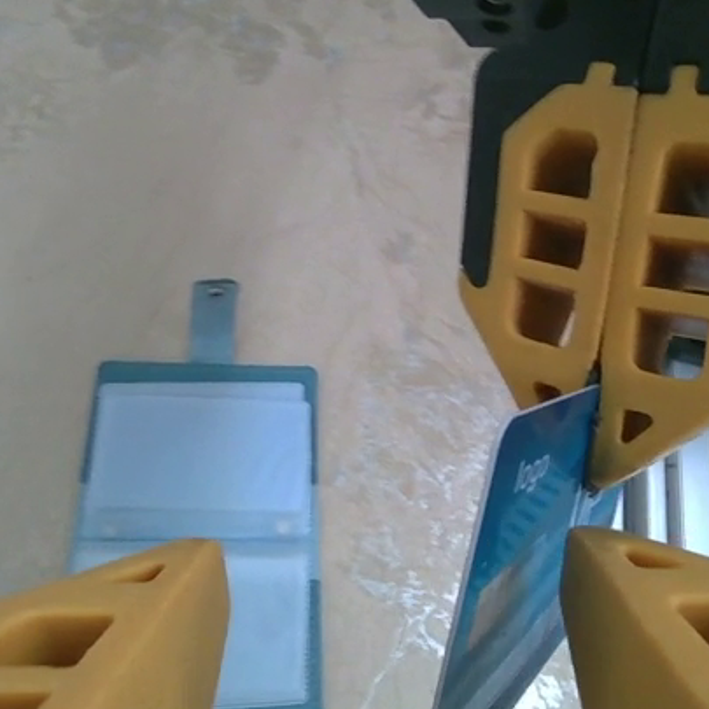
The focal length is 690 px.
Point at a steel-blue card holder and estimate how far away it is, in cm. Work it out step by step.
Location: (202, 482)
Endpoints: (78, 510), (316, 506)
Apparent span = √((316 - 78)² + (510 - 506)²) = 238 px
Real span ≈ 10.2 cm
Distance from the camera = focal length · real span / apparent span = 690 · 10.2 / 238 = 29.6 cm
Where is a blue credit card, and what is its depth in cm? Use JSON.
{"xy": [513, 594], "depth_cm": 9.3}
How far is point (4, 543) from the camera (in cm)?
28.1
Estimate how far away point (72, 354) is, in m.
0.327
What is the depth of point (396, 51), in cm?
48.3
